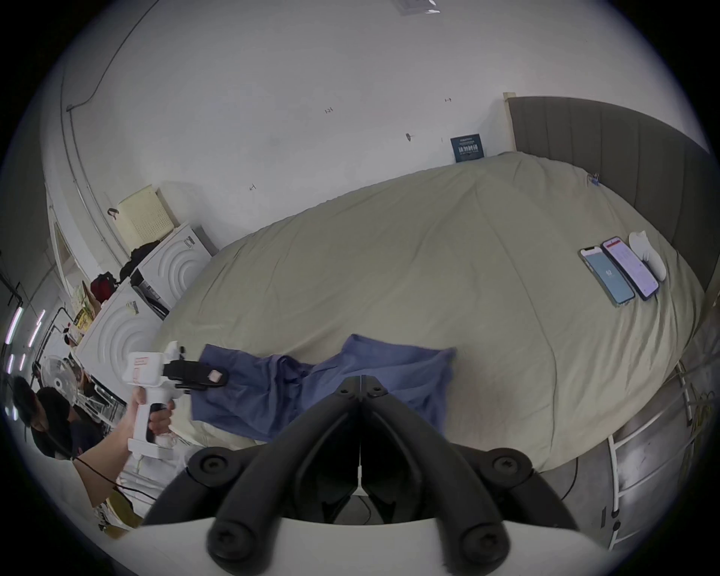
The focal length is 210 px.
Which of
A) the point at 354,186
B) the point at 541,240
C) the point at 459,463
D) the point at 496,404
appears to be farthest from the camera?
the point at 354,186

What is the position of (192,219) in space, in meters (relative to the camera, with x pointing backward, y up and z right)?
(-1.313, 0.556, -1.354)

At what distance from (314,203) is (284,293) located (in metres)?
0.880

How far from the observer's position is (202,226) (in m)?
1.359

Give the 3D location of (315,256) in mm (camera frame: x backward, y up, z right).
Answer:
(-603, 92, -128)

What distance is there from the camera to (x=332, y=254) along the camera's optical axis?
573 millimetres

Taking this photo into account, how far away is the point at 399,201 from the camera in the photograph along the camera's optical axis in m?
0.690

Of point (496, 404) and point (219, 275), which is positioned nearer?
point (496, 404)

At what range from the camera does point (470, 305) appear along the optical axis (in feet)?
1.010

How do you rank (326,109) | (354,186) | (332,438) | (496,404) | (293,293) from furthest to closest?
(354,186) → (326,109) → (293,293) → (496,404) → (332,438)

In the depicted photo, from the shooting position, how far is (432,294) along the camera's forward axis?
35.2 centimetres

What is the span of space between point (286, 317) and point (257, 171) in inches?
43.62

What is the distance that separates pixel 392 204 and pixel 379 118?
1.987 feet

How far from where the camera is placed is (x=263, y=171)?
1.085 meters

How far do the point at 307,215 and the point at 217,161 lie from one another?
2.684 ft

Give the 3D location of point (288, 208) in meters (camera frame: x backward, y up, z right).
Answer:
(-1.246, 0.507, -0.454)

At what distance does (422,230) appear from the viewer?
49.7 cm

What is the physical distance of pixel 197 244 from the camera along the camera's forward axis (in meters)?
1.257

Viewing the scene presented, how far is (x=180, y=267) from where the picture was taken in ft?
3.594

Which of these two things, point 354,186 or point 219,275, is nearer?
point 219,275

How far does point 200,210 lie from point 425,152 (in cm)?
161.4

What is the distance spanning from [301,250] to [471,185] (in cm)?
61.4

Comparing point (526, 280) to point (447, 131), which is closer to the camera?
point (526, 280)
